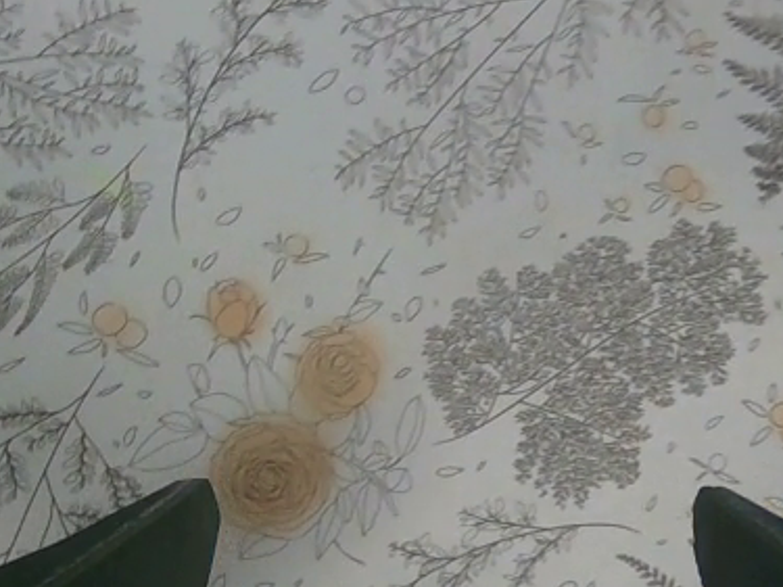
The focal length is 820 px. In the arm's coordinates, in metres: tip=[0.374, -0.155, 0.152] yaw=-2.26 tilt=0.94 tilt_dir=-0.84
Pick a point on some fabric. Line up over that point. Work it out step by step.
Fabric: pixel (468, 228)
Where the gripper would land: (379, 474)
Offset right in the picture ≈ 0.029 m
Offset up in the picture ≈ 0.084 m
Picture right, in the arm's axes = (cos(yaw), sin(yaw)) = (cos(-2.26), sin(-2.26)) = (-0.636, -0.772)
Picture up, in the arm's axes = (-sin(yaw), cos(yaw)) = (0.772, -0.636)
Move = offset right · picture right + offset up · picture up = 0.029 · (-0.636, -0.772) + 0.084 · (0.772, -0.636) = (0.046, -0.076) m
Goal = tip + move = (0.374, -0.155) + (0.046, -0.076) = (0.420, -0.231) m
Length of the move = √(0.046² + (-0.076)²) = 0.089 m
Lined up already (within 0.02 m)? 0.089 ≥ 0.02, so no
